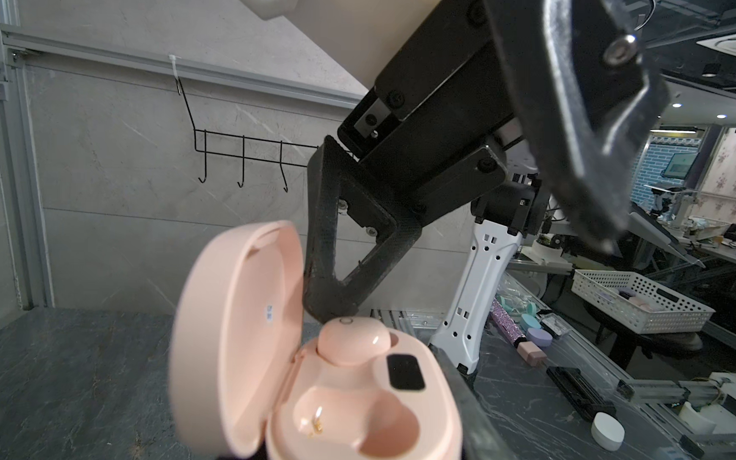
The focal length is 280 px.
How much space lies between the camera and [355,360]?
78mm

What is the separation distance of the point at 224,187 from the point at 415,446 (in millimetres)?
650

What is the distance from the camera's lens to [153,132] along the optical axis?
0.556 meters

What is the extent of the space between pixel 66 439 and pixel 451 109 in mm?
593

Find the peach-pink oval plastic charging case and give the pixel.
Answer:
[358, 408]

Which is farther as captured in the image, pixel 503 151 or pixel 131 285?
pixel 131 285

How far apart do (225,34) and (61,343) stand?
0.599m

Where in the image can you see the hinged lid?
(234,334)

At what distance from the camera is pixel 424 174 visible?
14.1 cm

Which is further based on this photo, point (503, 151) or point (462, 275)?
point (462, 275)

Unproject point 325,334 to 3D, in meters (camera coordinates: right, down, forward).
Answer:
(-0.013, 0.028, 0.086)

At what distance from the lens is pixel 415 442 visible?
0.056 metres

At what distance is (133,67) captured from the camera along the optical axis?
0.490 m

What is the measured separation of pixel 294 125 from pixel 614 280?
53.83 inches

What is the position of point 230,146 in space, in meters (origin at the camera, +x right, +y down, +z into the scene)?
(-0.286, -0.165, 0.580)

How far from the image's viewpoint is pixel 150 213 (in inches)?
23.94

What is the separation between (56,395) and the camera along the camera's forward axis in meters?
0.436

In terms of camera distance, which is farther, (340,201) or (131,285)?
(131,285)

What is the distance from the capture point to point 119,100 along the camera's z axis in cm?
53.0
